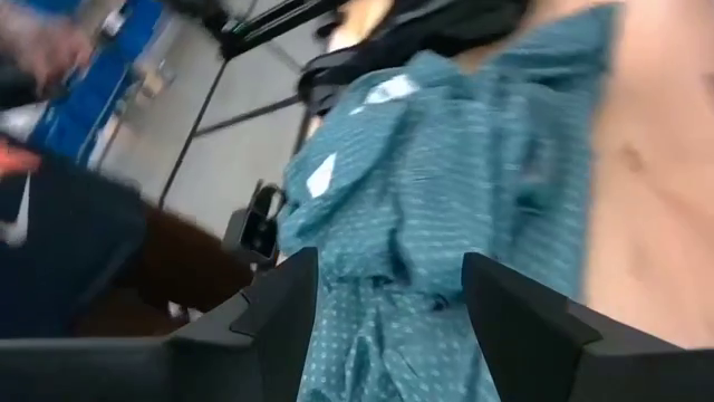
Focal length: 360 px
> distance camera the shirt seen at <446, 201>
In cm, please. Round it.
21 cm
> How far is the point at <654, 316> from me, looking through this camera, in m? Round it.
0.20 m
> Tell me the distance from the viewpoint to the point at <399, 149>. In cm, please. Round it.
28 cm
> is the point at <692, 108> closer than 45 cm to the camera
yes
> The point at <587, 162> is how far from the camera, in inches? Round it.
9 in
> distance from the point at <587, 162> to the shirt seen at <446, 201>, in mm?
92 mm
